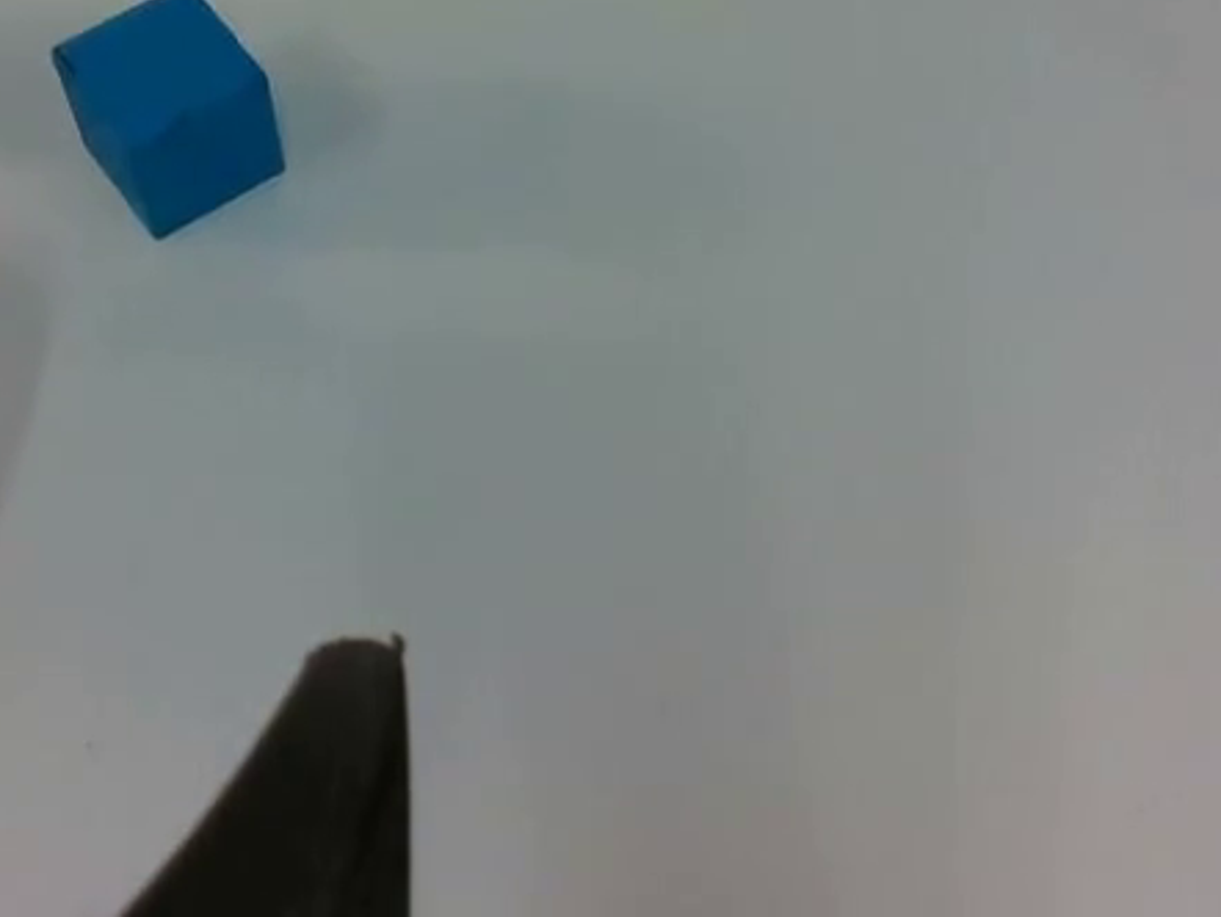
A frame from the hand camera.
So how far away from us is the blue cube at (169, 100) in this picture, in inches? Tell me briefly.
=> The range from the camera to the blue cube at (169, 100) is 20.0 in.
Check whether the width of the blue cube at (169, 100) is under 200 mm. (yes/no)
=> Yes
